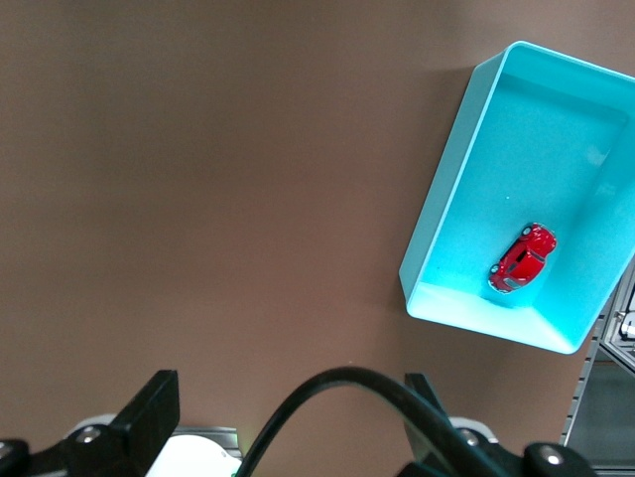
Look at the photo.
1. I'd like the distance from the camera to the red beetle toy.
The red beetle toy sits about 53.1 cm away.
2. Width across the red beetle toy, please.
Somewhere near 5.1 cm.
3. Tell me the actual length of the red beetle toy.
close to 10.8 cm
4. Depth estimate for the blue box, please.
Estimated at 50.8 cm.
5. Report the point-to-point distance between the blue box at pixel (539, 151) and the red beetle toy at pixel (521, 263).
15.3 cm or so.
